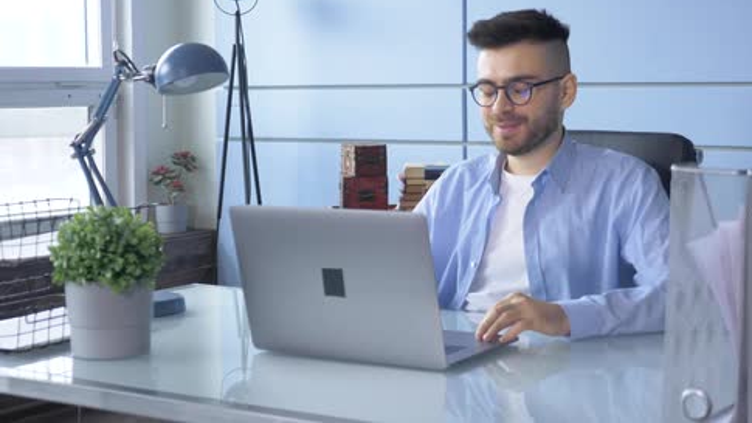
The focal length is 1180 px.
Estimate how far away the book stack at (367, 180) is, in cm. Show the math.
Opposite edges: (364, 143), (364, 209)
Physical size ≈ 24.4 cm
Apparent size = 209 - 143 = 66 px
Depth = focal length · physical size / apparent size = 1180 · 24.4 / 66 = 436.2 cm
